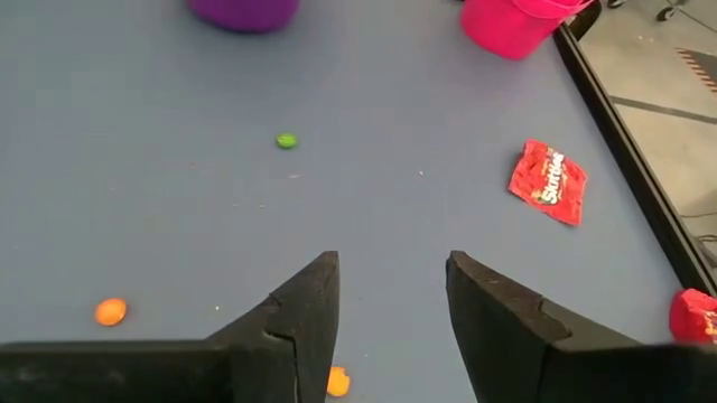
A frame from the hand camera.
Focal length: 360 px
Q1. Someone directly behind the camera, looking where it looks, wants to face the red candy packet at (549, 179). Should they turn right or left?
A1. right

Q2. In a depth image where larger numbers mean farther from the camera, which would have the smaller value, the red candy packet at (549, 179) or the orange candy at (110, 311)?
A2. the orange candy

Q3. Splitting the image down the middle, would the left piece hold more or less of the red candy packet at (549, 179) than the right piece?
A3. less

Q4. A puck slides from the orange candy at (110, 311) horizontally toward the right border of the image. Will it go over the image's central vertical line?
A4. yes

